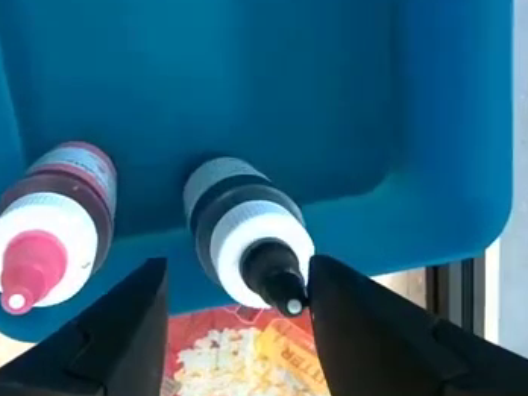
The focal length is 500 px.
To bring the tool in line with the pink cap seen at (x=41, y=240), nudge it left.
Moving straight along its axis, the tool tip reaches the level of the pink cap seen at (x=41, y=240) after 1.9 cm.
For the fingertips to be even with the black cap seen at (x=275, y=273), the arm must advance 1.7 cm.
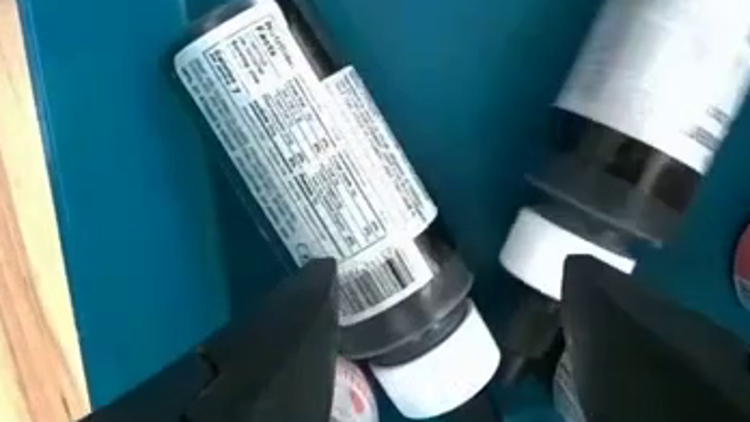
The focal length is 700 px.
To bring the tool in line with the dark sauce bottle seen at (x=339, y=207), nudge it left.
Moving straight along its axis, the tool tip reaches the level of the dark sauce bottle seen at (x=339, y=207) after 3.6 cm.
